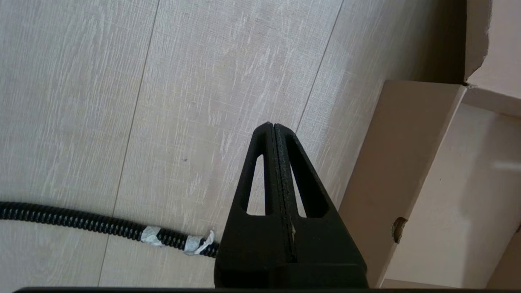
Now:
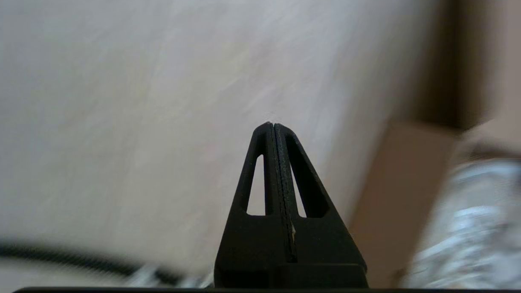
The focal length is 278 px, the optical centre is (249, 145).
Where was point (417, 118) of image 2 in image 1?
[418, 82]
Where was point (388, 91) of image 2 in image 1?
[389, 54]
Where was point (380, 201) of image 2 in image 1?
[381, 162]
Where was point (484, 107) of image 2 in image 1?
[481, 59]
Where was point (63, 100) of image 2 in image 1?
[72, 67]
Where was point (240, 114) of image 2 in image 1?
[243, 78]
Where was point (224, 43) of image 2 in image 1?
[225, 8]
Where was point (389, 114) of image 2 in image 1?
[391, 78]
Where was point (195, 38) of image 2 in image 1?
[196, 3]
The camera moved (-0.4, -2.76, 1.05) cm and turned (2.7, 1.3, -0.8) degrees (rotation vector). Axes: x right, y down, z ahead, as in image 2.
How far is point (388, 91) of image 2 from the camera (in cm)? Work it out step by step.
Match in image 1: (389, 54)
Lens distortion: small
With the camera's turn undone = (389, 54) rotated by (-2.7, -1.3, 0.8) degrees = (380, 71)
Disparity in y = 71 - 91 = -20 px
Pixels from centre = 71 - 145 = -74 px
Depth = (focal length * move down - pixels from centre * move ahead) / disparity = (278 * (-2.76) - (-74) * 1.05) / (-20) = (-767.28 - (-77.7)) / (-20) = -689.58 / (-20) = 34.5 cm
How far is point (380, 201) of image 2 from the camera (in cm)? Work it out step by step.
Match in image 1: (381, 162)
Lens distortion: small
With the camera's turn undone = (381, 162) rotated by (-2.7, -1.3, 0.8) degrees = (374, 177)
Disparity in y = 177 - 201 = -24 px
Pixels from centre = 177 - 145 = 32 px
Depth = (focal length * move down - pixels from centre * move ahead) / disparity = (278 * (-2.76) - 32 * 1.05) / (-24) = (-767.28 - 33.6) / (-24) = -800.88 / (-24) = 33.4 cm
